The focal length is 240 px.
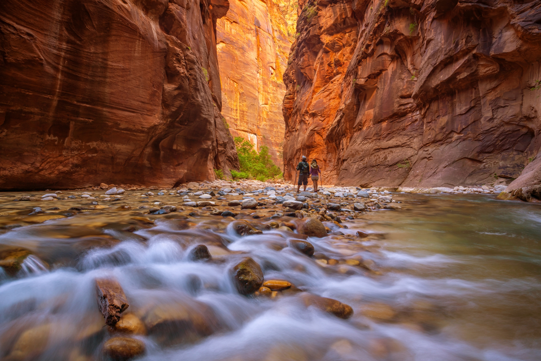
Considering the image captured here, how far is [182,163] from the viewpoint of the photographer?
1000 centimetres

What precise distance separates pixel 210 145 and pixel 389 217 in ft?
28.9

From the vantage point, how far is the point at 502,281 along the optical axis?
1.76 meters

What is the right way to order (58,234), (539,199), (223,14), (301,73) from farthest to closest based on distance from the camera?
(301,73), (223,14), (539,199), (58,234)

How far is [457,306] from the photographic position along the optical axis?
1.48m

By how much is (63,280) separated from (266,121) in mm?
53226

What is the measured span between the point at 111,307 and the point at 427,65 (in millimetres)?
13970

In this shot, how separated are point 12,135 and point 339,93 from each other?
19681 millimetres

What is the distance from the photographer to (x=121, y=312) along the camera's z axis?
4.03 ft

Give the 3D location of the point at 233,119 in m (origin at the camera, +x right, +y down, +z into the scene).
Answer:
(-7.07, -11.57, 46.31)

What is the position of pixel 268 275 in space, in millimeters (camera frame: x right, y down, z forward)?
(-15, 735, 1883)

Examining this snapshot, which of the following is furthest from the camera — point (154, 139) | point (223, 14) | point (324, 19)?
point (324, 19)

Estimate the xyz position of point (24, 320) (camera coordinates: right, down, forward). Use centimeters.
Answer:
(-115, 65, 113)

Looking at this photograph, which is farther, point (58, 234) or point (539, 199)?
point (539, 199)

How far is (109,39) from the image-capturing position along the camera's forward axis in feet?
21.7

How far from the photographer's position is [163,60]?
8.05 metres

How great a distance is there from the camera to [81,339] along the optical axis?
1.08 m

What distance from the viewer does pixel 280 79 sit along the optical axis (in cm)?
5731

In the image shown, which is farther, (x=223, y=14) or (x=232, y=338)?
(x=223, y=14)

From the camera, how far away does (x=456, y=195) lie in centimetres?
786

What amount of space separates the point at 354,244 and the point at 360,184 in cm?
1244

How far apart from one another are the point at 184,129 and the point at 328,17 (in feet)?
57.2

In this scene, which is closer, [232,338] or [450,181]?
[232,338]
